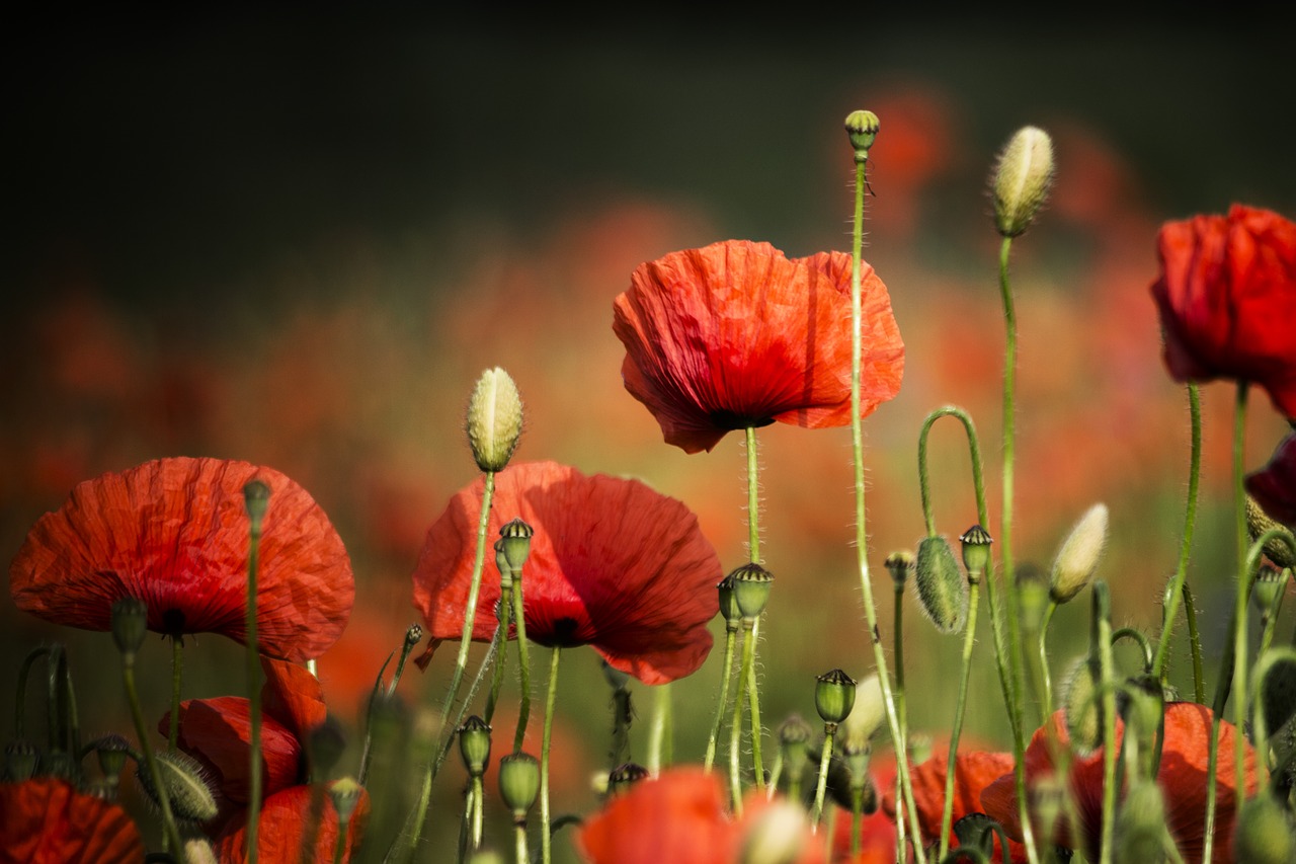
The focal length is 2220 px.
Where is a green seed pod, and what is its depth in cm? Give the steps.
Location: (1022, 180)
Edges: (1007, 236), (1035, 128)
Apparent span = sqrt((1035 - 1007)^2 + (236 - 128)^2) = 112 px
Physical span: about 2.2 cm
Depth = focal length * physical span / apparent span = 2220 * 2.2 / 112 = 43.6 cm
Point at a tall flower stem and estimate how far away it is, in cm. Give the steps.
Location: (862, 525)
Edges: (857, 156), (919, 862)
Apparent span = sqrt((919 - 857)^2 + (862 - 156)^2) = 709 px
Physical span: about 14.2 cm
Depth = focal length * physical span / apparent span = 2220 * 14.2 / 709 = 44.5 cm
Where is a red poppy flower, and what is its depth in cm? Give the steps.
Location: (188, 555)
Edges: (24, 543), (348, 571)
Apparent span = sqrt((348 - 24)^2 + (571 - 543)^2) = 325 px
Physical span: about 6.8 cm
Depth = focal length * physical span / apparent span = 2220 * 6.8 / 325 = 46.4 cm
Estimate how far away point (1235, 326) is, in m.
0.408
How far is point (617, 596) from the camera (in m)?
0.494
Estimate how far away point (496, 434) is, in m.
0.454
